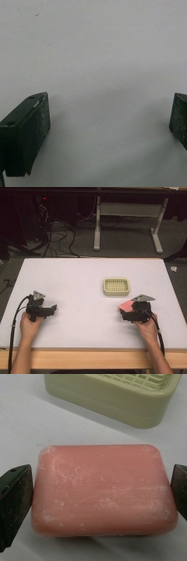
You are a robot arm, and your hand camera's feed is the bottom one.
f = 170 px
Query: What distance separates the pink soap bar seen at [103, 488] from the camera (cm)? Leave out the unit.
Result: 8.0
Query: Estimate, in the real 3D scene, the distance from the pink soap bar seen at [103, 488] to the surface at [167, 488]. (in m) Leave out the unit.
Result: 0.031
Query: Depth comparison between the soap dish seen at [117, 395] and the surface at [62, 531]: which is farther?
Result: soap dish seen at [117, 395]
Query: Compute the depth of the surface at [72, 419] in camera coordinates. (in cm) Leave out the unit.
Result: 15.4
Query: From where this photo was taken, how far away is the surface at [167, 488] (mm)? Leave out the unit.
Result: 82
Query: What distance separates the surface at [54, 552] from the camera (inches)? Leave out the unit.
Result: 4.0
